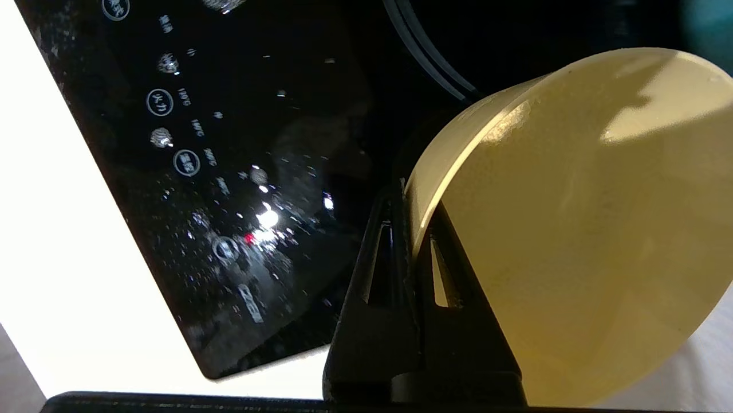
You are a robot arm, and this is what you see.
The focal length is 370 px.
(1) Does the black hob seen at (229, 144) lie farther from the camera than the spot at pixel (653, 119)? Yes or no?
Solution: Yes.
